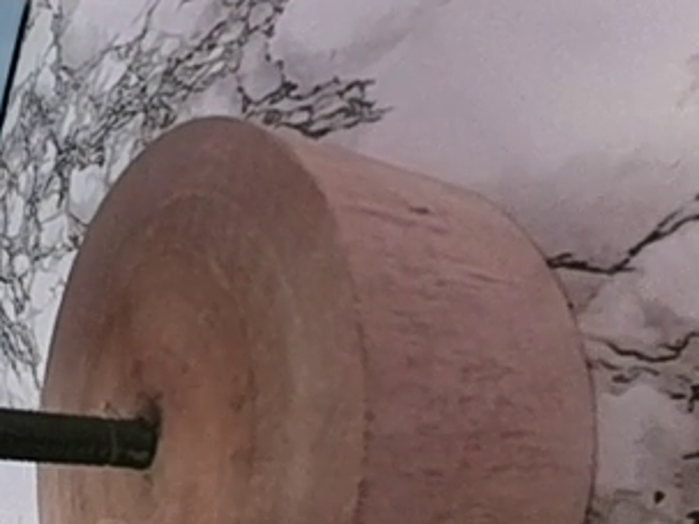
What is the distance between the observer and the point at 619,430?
0.115 metres

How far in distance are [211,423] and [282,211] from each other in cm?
3.3

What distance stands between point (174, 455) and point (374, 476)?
4.6 cm

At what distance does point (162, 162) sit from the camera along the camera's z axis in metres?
0.145

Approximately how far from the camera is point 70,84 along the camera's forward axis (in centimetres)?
33.3

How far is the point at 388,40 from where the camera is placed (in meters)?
0.172

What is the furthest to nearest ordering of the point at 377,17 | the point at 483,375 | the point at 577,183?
the point at 377,17, the point at 577,183, the point at 483,375

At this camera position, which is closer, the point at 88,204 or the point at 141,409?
the point at 141,409

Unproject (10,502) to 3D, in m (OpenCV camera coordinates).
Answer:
(-0.146, 0.105, 0.314)

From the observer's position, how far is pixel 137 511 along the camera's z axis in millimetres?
131

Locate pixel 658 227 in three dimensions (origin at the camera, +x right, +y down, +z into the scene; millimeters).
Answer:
(48, -6, 117)

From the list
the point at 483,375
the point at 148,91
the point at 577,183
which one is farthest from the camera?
the point at 148,91

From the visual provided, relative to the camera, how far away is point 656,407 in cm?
11.2

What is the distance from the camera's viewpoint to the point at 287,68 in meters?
0.200

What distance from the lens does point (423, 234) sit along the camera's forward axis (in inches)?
4.44

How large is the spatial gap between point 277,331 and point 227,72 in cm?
13.6

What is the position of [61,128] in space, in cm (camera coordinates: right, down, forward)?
(-12.5, -6.0, 33.0)

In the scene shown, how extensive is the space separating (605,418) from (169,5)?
0.696ft

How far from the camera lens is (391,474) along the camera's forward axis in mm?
93

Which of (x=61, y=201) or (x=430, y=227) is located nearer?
(x=430, y=227)

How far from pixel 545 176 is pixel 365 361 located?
5.8cm

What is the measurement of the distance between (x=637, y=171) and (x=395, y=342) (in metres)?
0.052
